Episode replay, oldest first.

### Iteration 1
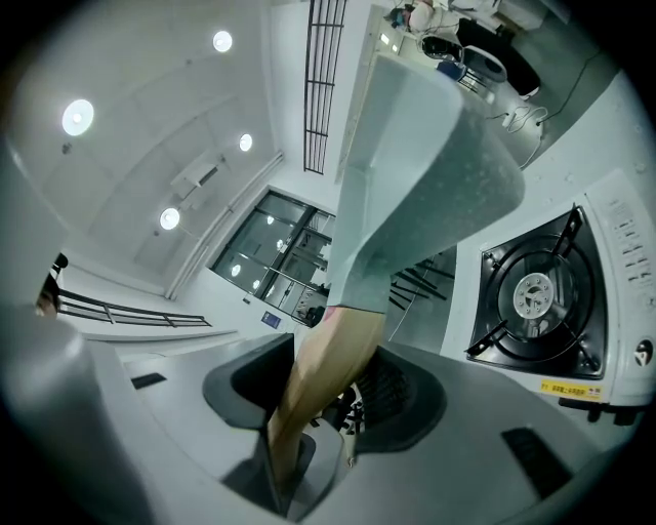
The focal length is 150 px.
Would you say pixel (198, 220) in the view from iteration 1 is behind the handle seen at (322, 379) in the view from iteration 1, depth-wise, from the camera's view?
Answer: yes

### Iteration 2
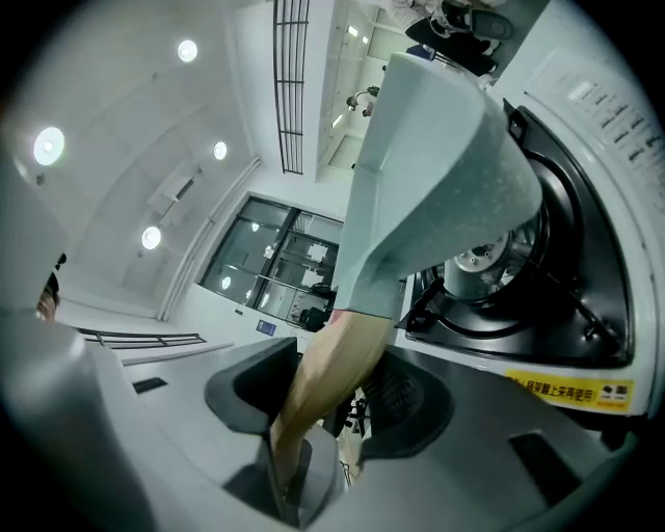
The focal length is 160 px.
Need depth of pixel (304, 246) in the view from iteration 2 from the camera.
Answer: 4.51 m

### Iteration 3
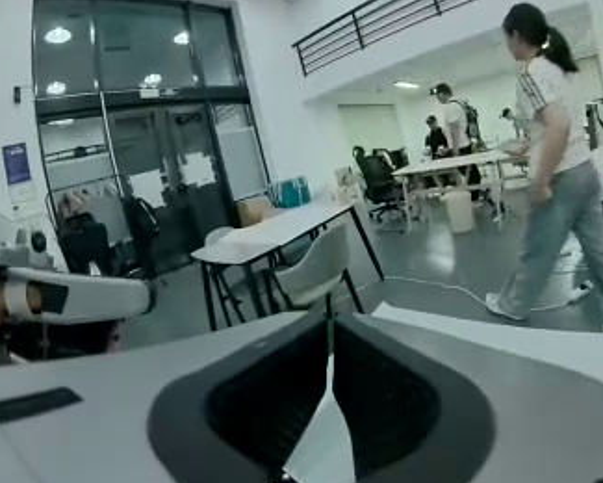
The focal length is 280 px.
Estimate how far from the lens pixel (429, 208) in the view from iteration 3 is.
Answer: 3.60 m
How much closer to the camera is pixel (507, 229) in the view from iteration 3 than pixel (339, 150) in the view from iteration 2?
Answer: 2.47 m
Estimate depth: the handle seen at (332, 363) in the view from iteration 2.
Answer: 0.07 m
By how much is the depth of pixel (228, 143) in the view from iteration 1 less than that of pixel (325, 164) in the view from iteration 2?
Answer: 1.59 m
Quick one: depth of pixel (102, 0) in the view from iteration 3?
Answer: 2.74 m
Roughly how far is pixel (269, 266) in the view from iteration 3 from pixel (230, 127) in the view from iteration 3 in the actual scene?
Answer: 3.59 m
